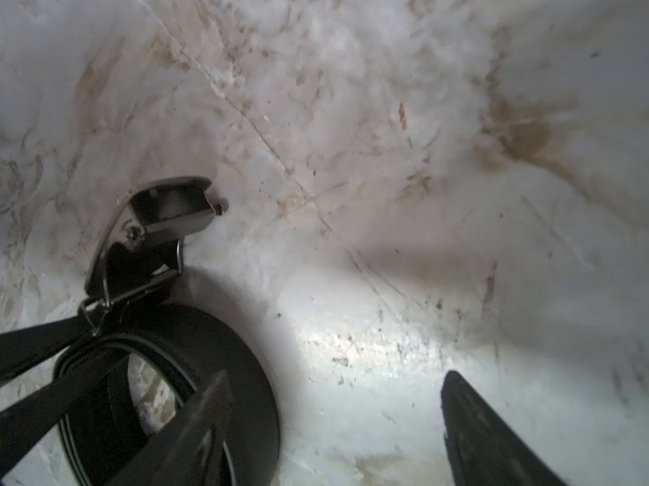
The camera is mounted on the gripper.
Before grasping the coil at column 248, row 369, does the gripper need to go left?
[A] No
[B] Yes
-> [B] Yes
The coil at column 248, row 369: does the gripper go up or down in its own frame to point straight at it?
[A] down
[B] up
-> [A] down
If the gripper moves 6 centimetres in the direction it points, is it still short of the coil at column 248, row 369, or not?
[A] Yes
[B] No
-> [B] No
